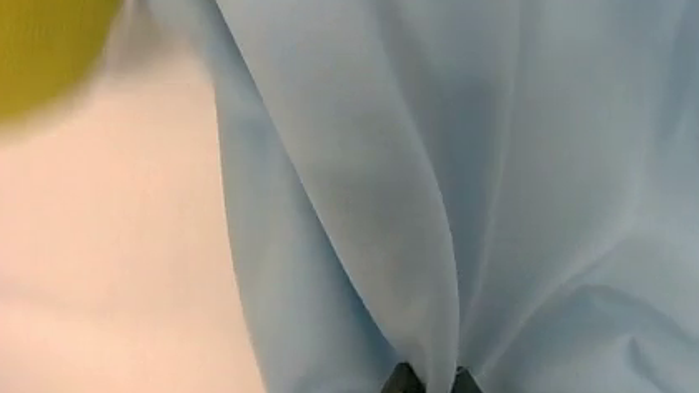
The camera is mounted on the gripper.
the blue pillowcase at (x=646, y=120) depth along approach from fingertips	0.059 m.
